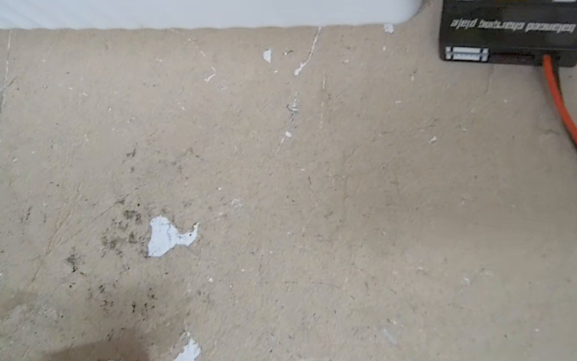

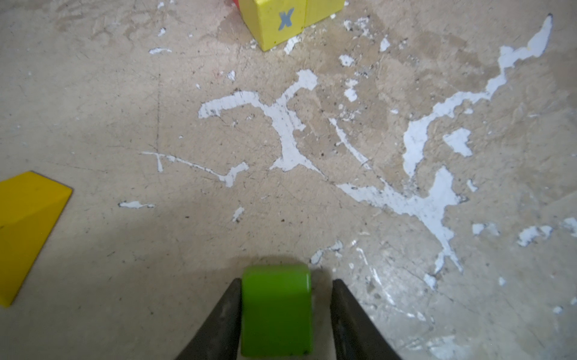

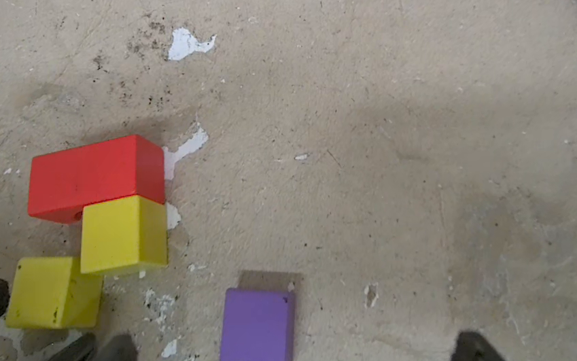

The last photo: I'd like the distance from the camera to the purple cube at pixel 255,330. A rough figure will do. Approximately 22 cm
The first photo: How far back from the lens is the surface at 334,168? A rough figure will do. Approximately 25 cm
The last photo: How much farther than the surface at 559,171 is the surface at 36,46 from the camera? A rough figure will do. Approximately 9 cm
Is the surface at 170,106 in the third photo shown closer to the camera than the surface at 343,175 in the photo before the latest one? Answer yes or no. No
